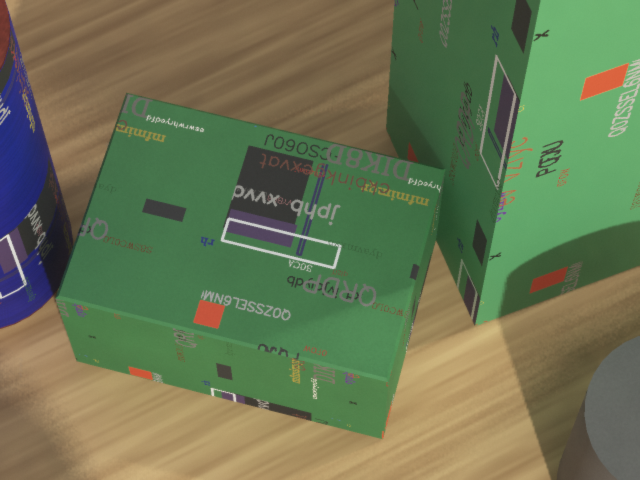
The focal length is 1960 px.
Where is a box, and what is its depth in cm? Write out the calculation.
Position in the image: (252, 264)
Edge pixels: (213, 395), (281, 130)
Size in pixels = √((281 − 213)² + (395 − 130)²) = 274 px
Actual size ≈ 7.8 cm
Distance = focal length × actual size ÷ size in pixels = 1960 × 7.8 ÷ 274 = 55.8 cm
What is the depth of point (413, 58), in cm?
52.2
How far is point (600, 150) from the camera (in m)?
0.48
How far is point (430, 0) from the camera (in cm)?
48.3
